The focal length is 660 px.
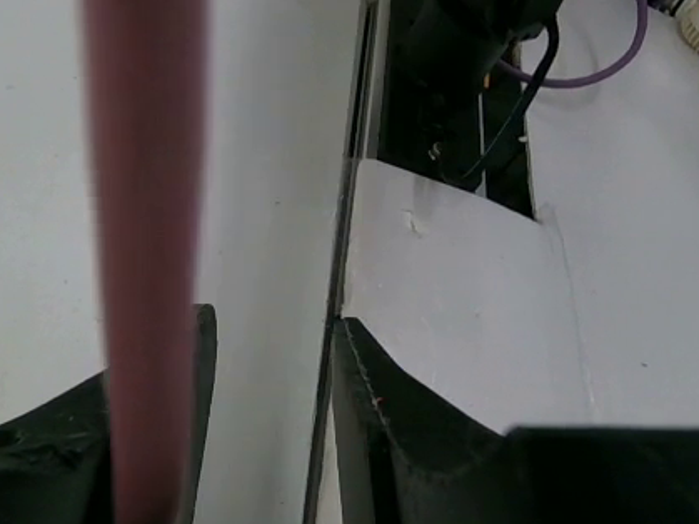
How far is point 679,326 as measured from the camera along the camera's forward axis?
0.445m

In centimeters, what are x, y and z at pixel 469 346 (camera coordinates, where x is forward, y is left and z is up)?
(36.5, -6.5, -4.6)

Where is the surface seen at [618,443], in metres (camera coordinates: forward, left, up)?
(0.035, -0.014, -0.009)

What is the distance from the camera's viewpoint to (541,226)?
17.55 inches

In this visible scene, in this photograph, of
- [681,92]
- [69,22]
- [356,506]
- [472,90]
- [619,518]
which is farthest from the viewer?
[681,92]

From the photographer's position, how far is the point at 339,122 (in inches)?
16.93

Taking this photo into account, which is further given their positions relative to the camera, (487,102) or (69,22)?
(487,102)

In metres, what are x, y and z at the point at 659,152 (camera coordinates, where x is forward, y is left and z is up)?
(0.551, -0.251, 0.089)

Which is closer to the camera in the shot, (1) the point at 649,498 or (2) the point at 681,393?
(1) the point at 649,498

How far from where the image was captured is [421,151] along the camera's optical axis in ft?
1.423

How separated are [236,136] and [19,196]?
0.130 meters

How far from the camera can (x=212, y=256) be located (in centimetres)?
33.9

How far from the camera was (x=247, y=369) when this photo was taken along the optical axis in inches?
12.29

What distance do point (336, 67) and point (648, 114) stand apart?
0.948 feet

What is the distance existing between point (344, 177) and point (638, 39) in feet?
1.200

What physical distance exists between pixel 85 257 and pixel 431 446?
10.74 inches

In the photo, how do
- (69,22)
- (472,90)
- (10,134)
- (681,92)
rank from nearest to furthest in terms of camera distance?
(10,134) → (69,22) → (472,90) → (681,92)

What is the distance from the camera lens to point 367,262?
0.369m

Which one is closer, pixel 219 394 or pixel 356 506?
pixel 356 506

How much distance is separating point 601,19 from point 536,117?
0.197 meters

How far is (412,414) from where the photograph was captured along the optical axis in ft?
0.291

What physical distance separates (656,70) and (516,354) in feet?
1.279

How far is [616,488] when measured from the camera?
0.034 m
